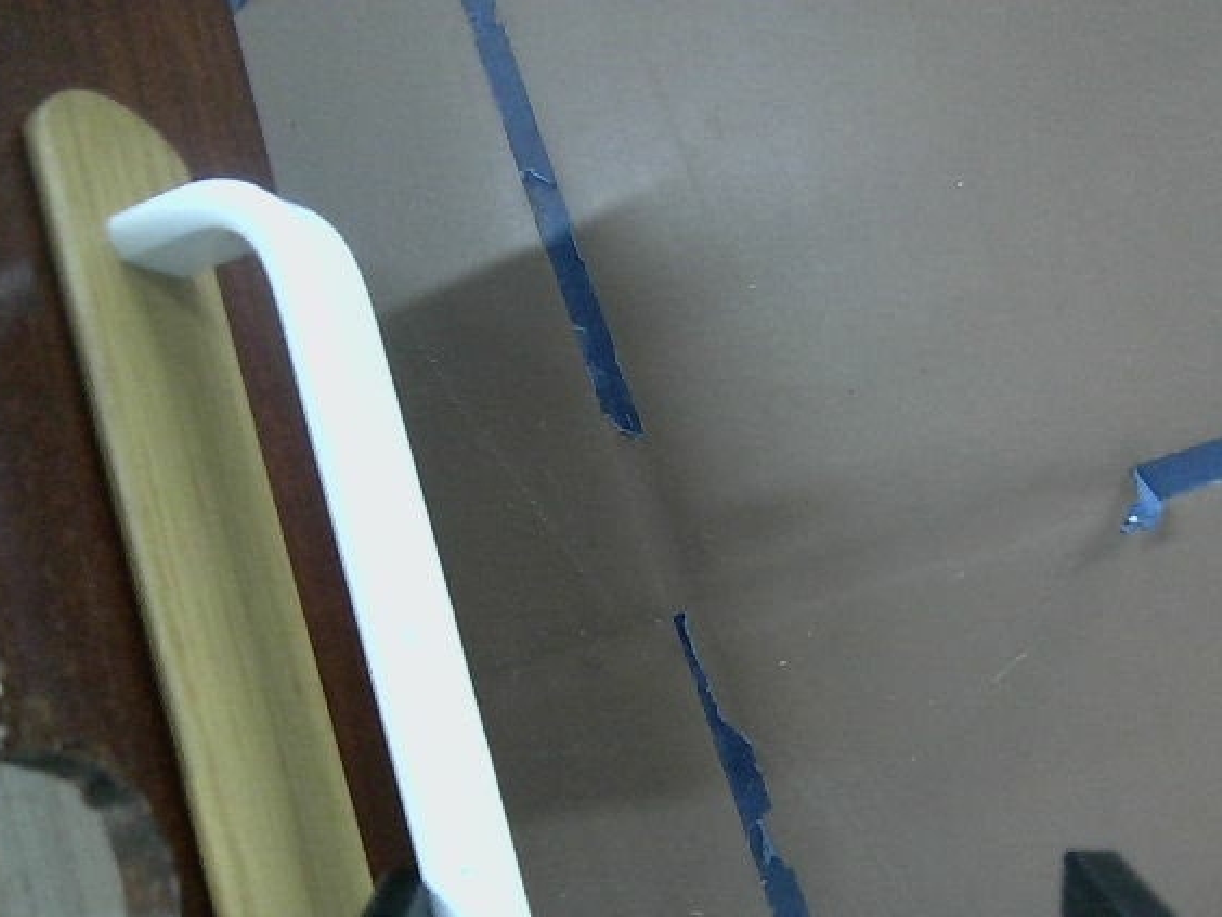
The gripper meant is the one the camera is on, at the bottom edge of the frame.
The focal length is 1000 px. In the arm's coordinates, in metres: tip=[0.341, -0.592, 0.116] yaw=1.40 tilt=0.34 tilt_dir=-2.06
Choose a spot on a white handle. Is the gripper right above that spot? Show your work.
White handle: at (367, 499)
Going straight down, the gripper lands at: (859, 739)
Offset right in the picture ~ -0.043 m
Offset up in the picture ~ 0.063 m
Picture right, in the arm's axes = (cos(yaw), sin(yaw)) = (cos(1.40), sin(1.40)) = (0.170, 0.985)
Picture up, in the arm's axes = (-sin(yaw), cos(yaw)) = (-0.985, 0.170)
Move = offset right * picture right + offset up * picture up = -0.043 * (0.170, 0.985) + 0.063 * (-0.985, 0.170) = (-0.069, -0.032) m
Goal = tip + move = (0.341, -0.592) + (-0.069, -0.032) = (0.272, -0.624) m
Length of the move = sqrt((-0.069)**2 + (-0.032)**2) = 0.076 m
Lined up (within 0.02 m)? 0.076 >= 0.02, so no
